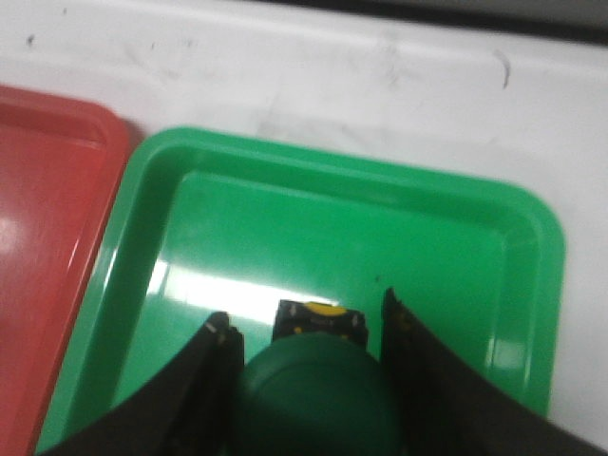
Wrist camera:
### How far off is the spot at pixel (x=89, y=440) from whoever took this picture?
~6.5 cm

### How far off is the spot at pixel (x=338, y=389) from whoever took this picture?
~9.3 cm

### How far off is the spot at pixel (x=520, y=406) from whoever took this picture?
~7.3 cm

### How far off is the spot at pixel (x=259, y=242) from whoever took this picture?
~30.2 cm

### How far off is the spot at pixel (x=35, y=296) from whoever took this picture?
~30.9 cm

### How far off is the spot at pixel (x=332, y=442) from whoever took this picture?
~9.1 cm

